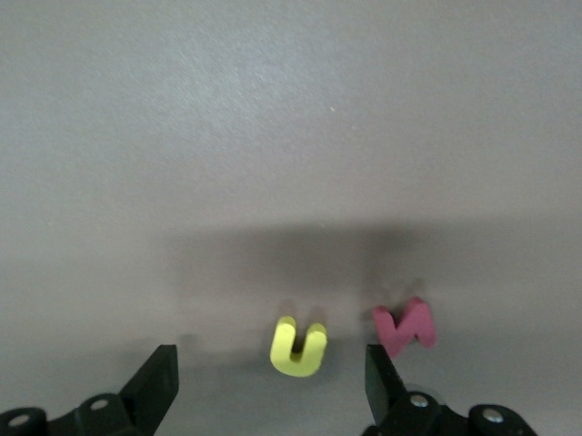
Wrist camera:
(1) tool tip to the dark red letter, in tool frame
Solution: Right: 6.1cm / up: 1.6cm / back: 0.6cm.
